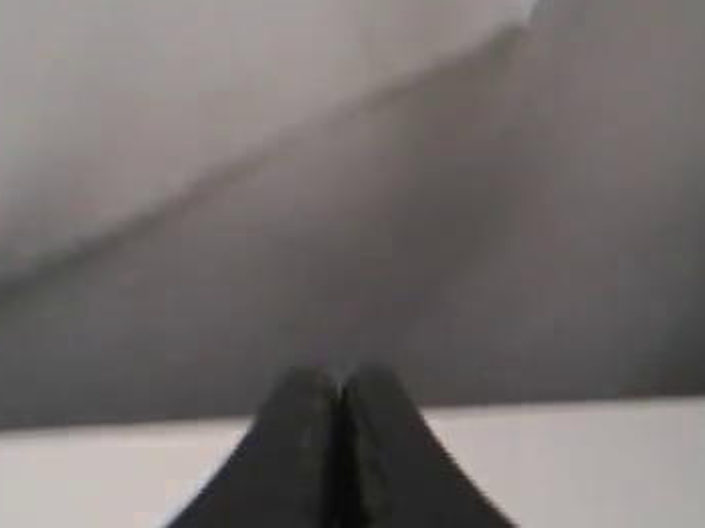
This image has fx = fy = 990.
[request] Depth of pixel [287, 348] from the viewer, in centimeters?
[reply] 88.3 cm
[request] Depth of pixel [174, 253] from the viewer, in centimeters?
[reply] 84.3 cm
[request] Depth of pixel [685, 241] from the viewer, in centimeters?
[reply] 82.6 cm
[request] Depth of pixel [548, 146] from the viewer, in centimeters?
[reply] 79.0 cm
